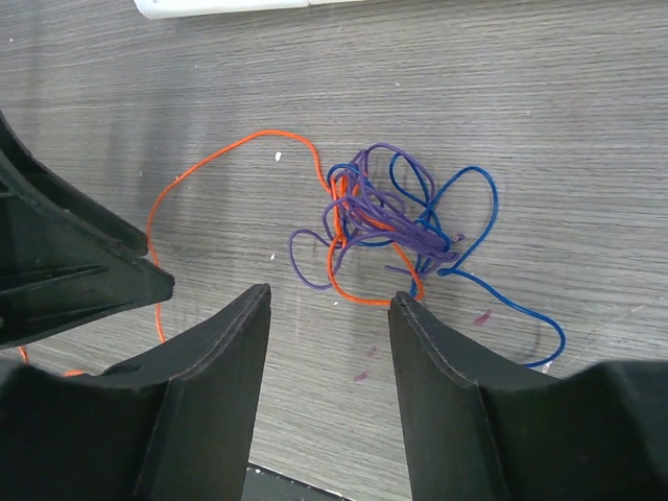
The spot at pixel (x=585, y=203) lies at roughly 18.8 cm from the camera.
Ranking the spot at pixel (x=624, y=192) and the spot at pixel (x=350, y=88) by depth, the farther comes out as the spot at pixel (x=350, y=88).
The actual distance between the spot at pixel (x=350, y=88) and the spot at pixel (x=466, y=288) is close to 13.0 cm.
Relative to the camera, the spot at pixel (x=466, y=288) sits at a depth of 20.6 cm.
